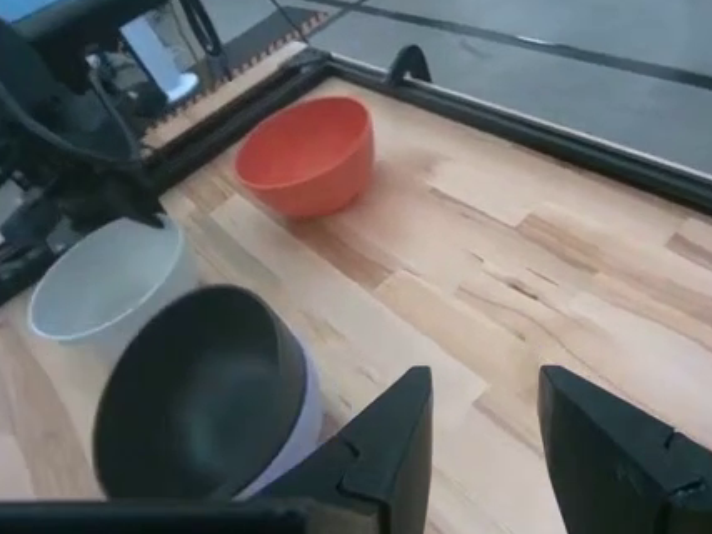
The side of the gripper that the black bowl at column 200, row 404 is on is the left.
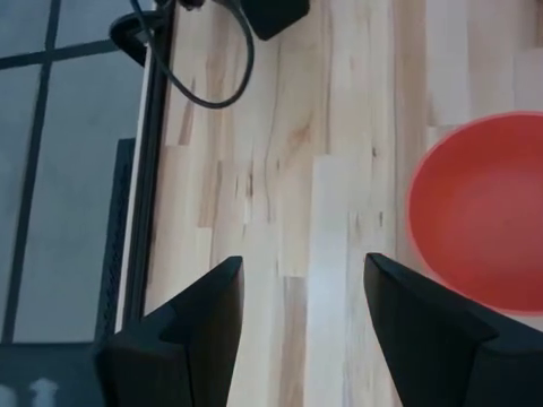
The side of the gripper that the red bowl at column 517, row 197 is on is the right.
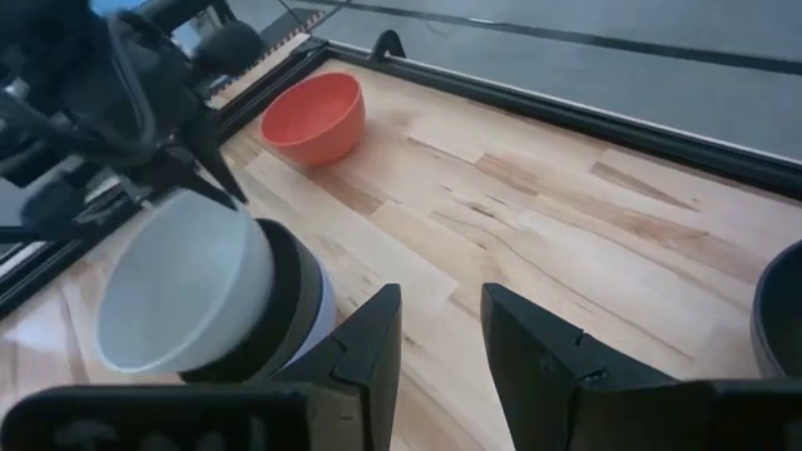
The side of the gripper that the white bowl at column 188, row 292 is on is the left.
